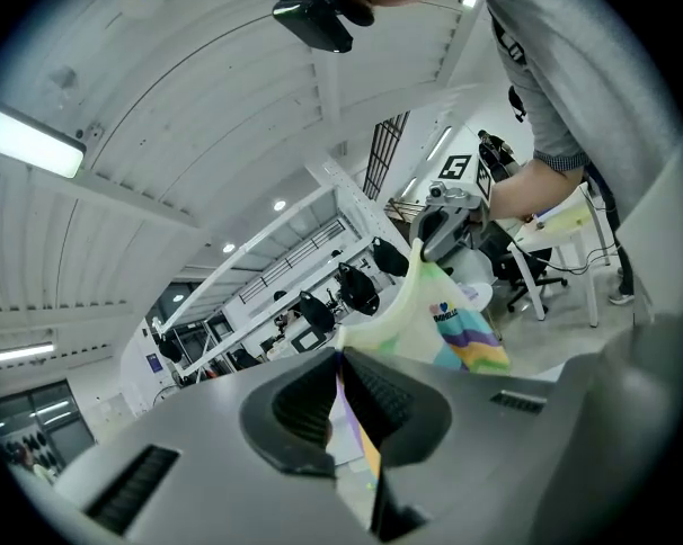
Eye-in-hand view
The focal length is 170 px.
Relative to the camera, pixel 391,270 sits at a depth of 34.5 inches.
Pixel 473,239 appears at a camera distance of 9.6 inches.
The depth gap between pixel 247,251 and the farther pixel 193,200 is 13.2 inches.
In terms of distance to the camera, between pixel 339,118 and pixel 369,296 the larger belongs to pixel 339,118.
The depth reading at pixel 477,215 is 8.6 inches.
